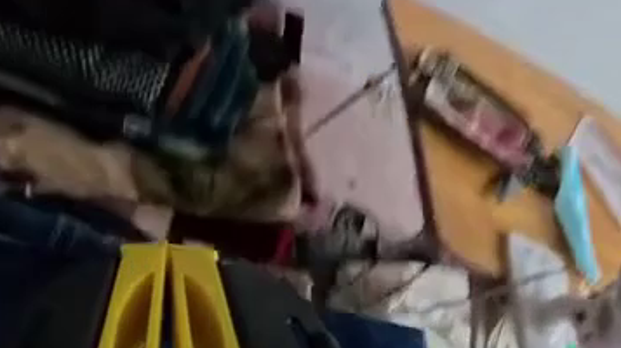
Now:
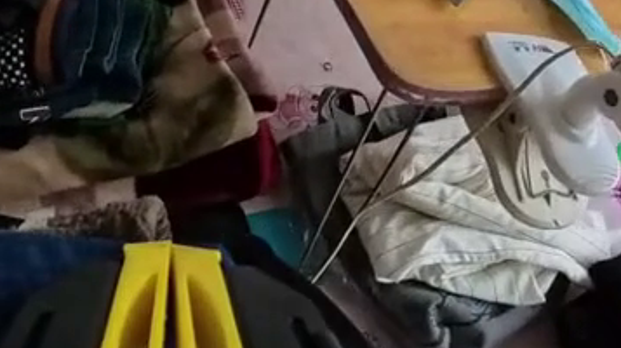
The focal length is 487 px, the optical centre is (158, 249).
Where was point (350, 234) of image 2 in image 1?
hidden
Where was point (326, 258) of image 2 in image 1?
hidden
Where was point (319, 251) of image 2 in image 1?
hidden
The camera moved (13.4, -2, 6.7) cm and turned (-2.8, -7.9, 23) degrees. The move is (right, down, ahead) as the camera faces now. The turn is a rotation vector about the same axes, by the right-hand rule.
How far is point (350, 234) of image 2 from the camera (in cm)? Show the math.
Match in image 1: hidden, so can't triangulate
Depth by eye ≈ 67.0 cm
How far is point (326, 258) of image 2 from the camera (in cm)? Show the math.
Match in image 1: hidden, so can't triangulate
Depth by eye ≈ 70.0 cm
